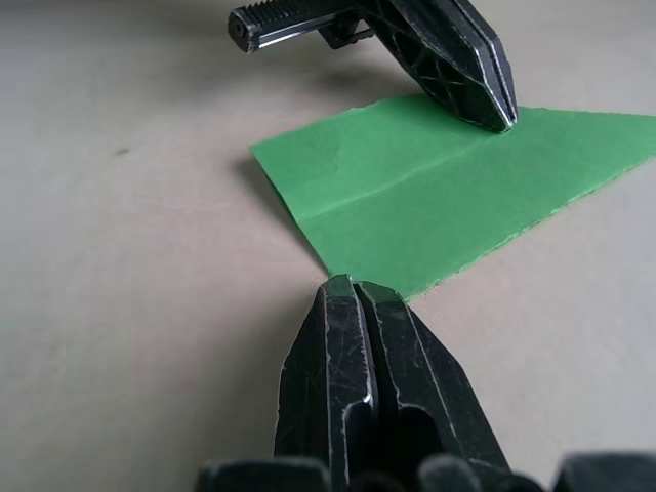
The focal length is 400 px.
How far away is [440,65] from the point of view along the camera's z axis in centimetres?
14.3

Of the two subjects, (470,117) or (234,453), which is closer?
(234,453)

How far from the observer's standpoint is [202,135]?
0.15 m

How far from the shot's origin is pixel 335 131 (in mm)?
146

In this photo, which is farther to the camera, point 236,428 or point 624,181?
point 624,181

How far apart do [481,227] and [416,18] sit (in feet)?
0.25

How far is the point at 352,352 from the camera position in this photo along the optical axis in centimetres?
6.6

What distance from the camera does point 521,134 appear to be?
0.15m

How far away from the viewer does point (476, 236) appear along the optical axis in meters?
0.12

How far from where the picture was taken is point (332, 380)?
61mm

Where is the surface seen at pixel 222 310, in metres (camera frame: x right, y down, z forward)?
(-0.028, 0.017, 0.106)

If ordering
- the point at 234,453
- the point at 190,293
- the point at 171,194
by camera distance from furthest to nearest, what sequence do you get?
the point at 171,194
the point at 190,293
the point at 234,453

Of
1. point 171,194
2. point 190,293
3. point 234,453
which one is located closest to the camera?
point 234,453

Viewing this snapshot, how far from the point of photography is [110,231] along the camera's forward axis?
12.1cm

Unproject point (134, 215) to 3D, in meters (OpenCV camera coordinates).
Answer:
(-0.061, -0.009, 0.125)

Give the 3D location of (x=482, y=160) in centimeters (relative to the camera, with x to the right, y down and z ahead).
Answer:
(5.3, -2.9, 13.9)

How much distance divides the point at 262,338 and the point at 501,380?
0.06 metres

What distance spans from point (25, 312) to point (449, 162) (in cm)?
13.5

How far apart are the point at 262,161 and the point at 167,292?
55 mm

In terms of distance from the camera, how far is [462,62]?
0.14 metres

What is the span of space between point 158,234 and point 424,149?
9.4 cm
